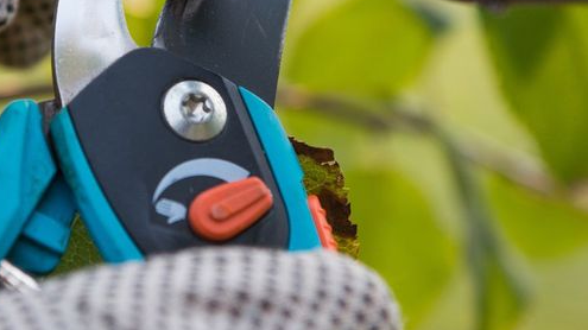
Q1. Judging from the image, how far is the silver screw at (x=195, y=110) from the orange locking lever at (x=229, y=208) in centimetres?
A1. 2.9 centimetres

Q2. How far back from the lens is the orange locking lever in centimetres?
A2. 41.1 centimetres

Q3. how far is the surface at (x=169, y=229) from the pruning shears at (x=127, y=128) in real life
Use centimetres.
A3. 2.7 centimetres

